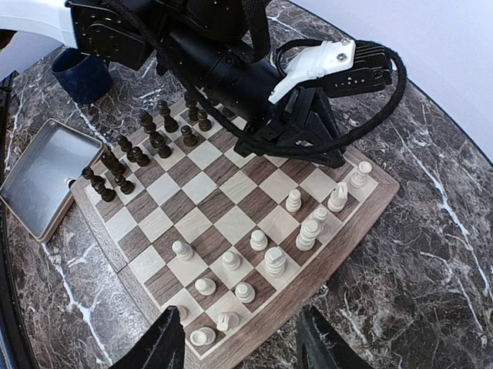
forward distance from fingertips along the gripper's axis to the dark blue mug = 327 millimeters
the board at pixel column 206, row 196 depth along approach from the jaw tips = 180 millimeters
hand lateral shift for the white pawn at pixel column 358, row 178 = Right 123 millimeters
